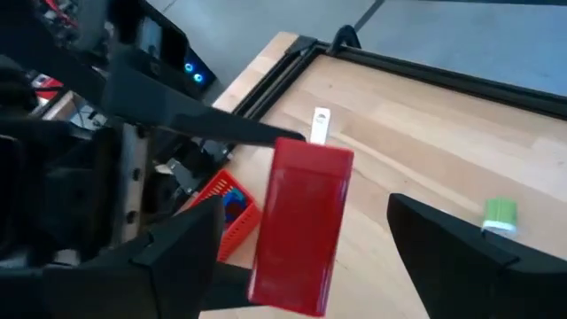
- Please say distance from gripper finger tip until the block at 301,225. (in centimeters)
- Around 1.7 cm
